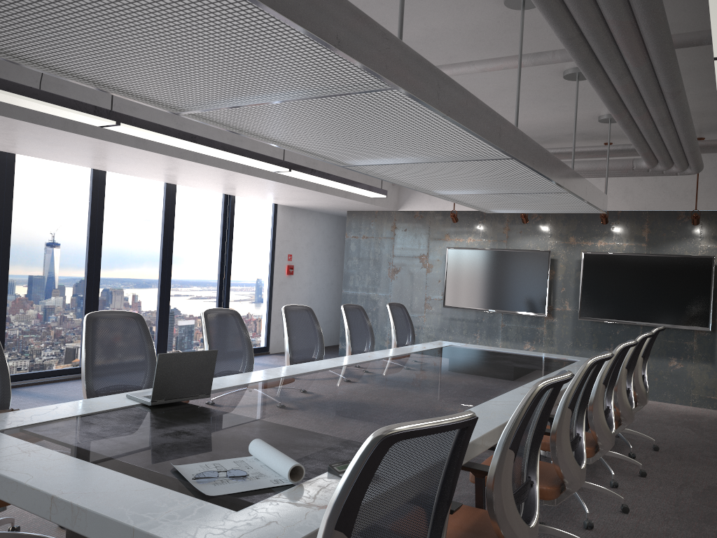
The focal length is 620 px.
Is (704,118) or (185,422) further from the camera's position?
(704,118)

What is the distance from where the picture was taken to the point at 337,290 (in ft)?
40.4

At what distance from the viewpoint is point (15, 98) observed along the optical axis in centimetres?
382

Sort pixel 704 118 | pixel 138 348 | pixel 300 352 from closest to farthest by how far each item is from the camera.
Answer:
pixel 138 348 → pixel 300 352 → pixel 704 118

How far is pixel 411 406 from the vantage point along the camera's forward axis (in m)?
3.59

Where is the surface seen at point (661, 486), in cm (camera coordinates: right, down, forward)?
(231, 166, 474)

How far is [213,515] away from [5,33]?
1.88m

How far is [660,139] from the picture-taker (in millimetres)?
5548

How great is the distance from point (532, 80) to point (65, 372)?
20.2ft

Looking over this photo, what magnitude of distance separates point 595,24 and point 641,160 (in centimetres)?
416

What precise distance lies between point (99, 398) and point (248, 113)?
172 cm

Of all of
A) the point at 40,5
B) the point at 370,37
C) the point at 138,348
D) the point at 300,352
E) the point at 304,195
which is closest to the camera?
the point at 40,5

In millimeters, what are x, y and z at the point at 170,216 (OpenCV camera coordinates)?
(-2638, -742, 8712)

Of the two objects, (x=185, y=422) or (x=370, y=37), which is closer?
(x=370, y=37)

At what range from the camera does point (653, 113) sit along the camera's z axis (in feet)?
15.1

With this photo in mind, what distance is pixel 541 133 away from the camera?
7.75m

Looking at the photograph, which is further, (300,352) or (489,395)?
(300,352)

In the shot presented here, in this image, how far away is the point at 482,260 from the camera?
372 inches

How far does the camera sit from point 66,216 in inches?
291

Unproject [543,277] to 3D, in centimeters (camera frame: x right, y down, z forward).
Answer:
(267, 13, 895)

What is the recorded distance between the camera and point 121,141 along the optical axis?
18.7ft

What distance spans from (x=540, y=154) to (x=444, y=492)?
3.24 m

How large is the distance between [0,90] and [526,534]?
3.73 metres
